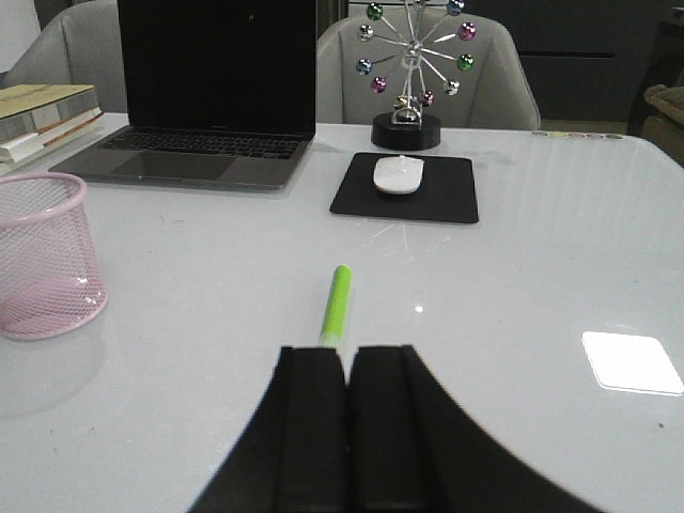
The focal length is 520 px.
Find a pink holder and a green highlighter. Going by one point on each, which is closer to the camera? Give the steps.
Pink holder: pixel (43, 254), depth ≈ 37.0 cm
Green highlighter: pixel (337, 304), depth ≈ 41.8 cm
Depths: 37.0 < 41.8
Answer: pink holder
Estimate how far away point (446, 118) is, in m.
1.029
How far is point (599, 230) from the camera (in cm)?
55.5
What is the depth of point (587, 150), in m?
0.781
